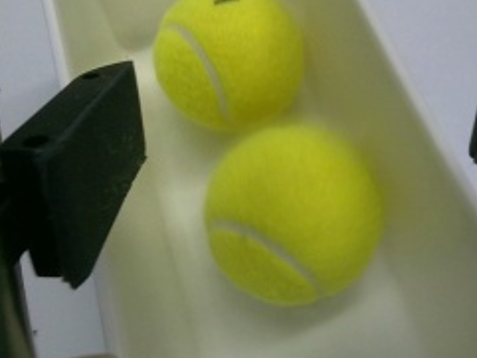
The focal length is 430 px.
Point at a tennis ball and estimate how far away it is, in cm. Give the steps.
Pixel: (293, 208)
Edges: (210, 241), (376, 186)
Size in the image = √((376 − 210)² + (241 − 186)²) = 175 px
Actual size ≈ 6.5 cm
Distance = focal length × actual size / size in the image = 430 × 6.5 / 175 = 16.0 cm
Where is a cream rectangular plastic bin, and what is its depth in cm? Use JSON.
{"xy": [454, 293], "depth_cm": 13.5}
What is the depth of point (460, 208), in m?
0.115
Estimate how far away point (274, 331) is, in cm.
18.0
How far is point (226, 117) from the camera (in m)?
0.178
